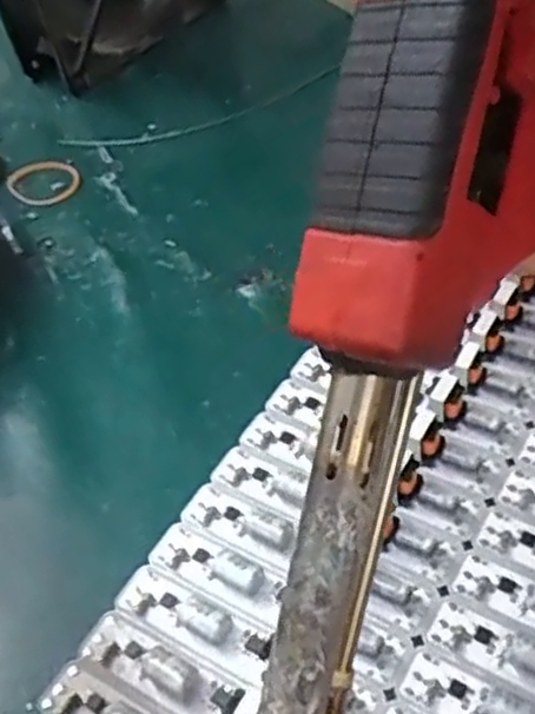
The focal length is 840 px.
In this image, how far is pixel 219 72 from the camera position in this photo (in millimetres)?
419

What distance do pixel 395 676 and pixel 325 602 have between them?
0.187 ft

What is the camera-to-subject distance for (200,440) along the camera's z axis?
0.262 meters

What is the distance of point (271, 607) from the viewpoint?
21.9 centimetres

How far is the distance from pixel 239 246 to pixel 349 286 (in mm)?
175

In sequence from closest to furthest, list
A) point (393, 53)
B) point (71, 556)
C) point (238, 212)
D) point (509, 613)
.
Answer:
point (393, 53) < point (509, 613) < point (71, 556) < point (238, 212)

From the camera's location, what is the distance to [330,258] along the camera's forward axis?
153mm

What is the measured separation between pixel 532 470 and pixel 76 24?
0.308 metres

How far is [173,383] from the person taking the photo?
27.9cm

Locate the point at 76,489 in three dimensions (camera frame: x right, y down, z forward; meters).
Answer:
(-0.058, 0.040, 0.256)

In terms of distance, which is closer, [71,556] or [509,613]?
[509,613]

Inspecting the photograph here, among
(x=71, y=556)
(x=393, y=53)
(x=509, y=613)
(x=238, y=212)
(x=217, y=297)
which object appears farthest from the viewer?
(x=238, y=212)

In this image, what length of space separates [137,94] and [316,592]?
31.7 centimetres

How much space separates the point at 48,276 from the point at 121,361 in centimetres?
6.2

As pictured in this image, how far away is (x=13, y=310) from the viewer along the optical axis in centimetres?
32.7

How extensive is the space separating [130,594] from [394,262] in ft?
0.421

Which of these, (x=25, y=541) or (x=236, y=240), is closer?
(x=25, y=541)

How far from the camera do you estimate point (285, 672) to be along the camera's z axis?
161mm

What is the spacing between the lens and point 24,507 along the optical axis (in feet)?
0.835

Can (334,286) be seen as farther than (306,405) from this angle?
No

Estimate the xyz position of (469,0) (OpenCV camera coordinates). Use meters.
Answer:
(0.035, -0.061, 0.142)

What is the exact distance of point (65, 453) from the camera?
0.871ft

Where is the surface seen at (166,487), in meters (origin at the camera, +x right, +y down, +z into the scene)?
(-0.030, 0.039, 0.251)
